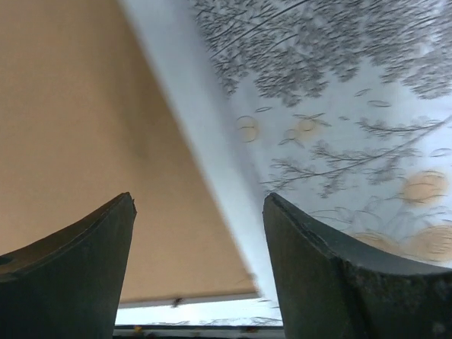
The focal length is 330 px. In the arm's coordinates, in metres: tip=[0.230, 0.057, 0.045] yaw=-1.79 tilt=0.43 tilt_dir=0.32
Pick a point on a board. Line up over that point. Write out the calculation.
Board: at (4, 103)
Spot straight below the gripper: (215, 156)
Error right in the picture ≈ -0.134 m
Error up in the picture ≈ 0.021 m
Picture right, in the arm's axes = (cos(yaw), sin(yaw)) = (cos(-1.79), sin(-1.79)) = (-0.217, -0.976)
Picture up, in the arm's axes = (-sin(yaw), cos(yaw)) = (0.976, -0.217)
Move = error right × picture right + error up × picture up = -0.134 × (-0.217, -0.976) + 0.021 × (0.976, -0.217) = (0.050, 0.126) m
New position = tip + move = (0.230, 0.057) + (0.050, 0.126) = (0.280, 0.183) m
Length of the move = √(0.050² + 0.126²) = 0.136 m
Lined up before the move (within 0.02 m)? 0.136 ≥ 0.02, so no
